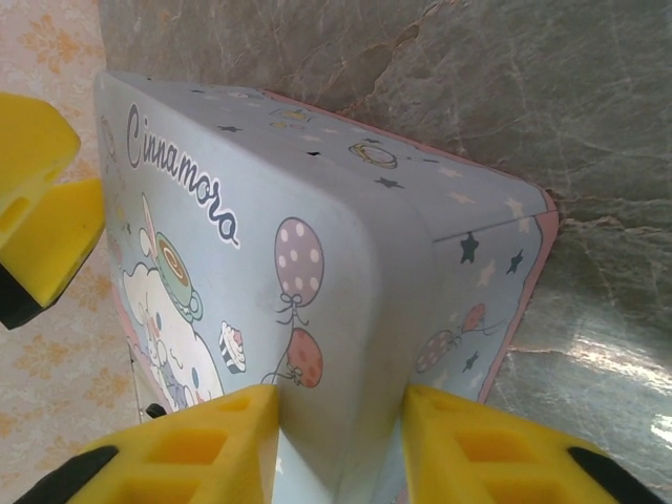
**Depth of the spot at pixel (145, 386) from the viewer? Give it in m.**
0.517

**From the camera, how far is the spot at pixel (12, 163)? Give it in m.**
0.093

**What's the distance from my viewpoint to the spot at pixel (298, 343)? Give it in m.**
0.082

